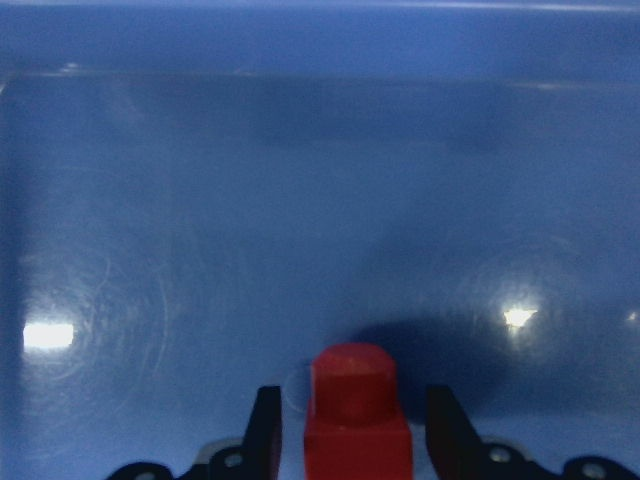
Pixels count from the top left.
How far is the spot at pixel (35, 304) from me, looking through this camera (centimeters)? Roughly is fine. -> 17
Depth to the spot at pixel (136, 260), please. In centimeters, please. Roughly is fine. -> 17
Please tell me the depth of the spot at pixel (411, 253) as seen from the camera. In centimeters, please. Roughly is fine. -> 16
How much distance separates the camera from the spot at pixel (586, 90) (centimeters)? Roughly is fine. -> 16
